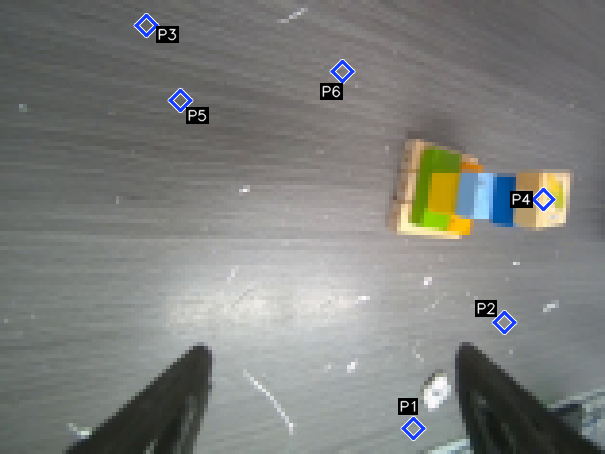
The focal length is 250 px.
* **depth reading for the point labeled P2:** 0.291 m.
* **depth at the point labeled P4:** 0.127 m.
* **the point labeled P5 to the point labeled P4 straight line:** 0.220 m.
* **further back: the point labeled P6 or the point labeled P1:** The point labeled P1.
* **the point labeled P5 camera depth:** 0.163 m.
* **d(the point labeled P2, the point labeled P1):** 0.161 m.
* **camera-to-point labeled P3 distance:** 0.152 m.
